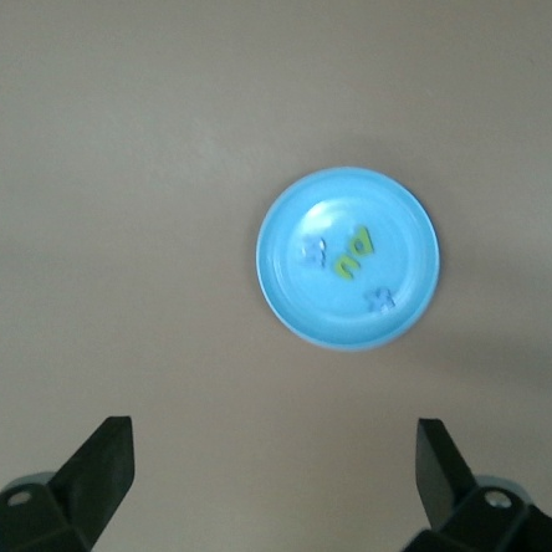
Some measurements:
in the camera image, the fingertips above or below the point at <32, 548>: above
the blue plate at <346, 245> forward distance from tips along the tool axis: 15.2 in
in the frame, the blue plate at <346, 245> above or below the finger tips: above
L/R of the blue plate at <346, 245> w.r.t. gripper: right
